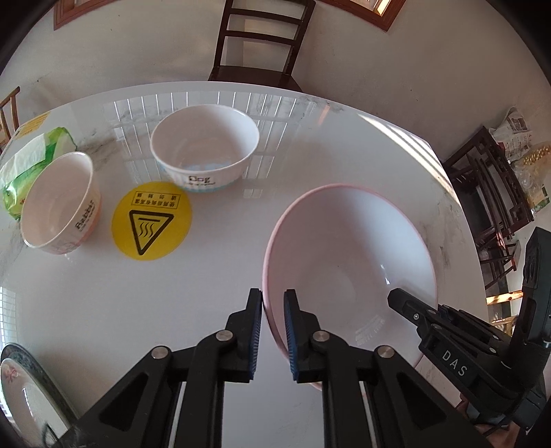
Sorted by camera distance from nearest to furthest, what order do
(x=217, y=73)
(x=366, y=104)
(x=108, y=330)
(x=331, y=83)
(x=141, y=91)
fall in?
(x=108, y=330) < (x=141, y=91) < (x=217, y=73) < (x=331, y=83) < (x=366, y=104)

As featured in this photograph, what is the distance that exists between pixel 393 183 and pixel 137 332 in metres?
0.434

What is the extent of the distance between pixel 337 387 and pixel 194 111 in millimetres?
272

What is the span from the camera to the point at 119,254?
179 mm

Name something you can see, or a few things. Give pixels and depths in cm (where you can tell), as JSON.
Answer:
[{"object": "dark wooden chair", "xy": [262, 38]}, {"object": "yellow round hot-surface sticker", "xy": [152, 221], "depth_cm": 20.2}, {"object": "large pink-rimmed bowl", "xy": [348, 262], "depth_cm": 17.3}, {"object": "patterned plate", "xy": [28, 396]}, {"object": "white marble table", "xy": [103, 310], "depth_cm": 15.3}, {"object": "green packet", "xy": [31, 165]}]

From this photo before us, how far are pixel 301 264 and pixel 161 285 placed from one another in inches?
5.27

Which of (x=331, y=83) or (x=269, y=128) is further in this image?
(x=331, y=83)

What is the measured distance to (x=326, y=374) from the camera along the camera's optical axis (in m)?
0.060

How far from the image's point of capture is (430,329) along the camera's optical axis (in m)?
0.092

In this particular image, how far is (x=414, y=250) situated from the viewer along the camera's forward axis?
155 mm

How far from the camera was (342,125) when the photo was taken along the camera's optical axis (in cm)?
36.3

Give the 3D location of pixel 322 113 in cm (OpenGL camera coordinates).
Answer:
(10.2, 25.0, -36.3)

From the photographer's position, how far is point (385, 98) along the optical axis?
908 millimetres

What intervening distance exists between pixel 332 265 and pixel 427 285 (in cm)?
9.0

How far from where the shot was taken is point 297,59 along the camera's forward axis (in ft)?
2.285

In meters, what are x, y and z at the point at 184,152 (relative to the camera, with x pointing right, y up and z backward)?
(-0.109, 0.108, -0.232)

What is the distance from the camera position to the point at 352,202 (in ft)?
0.511
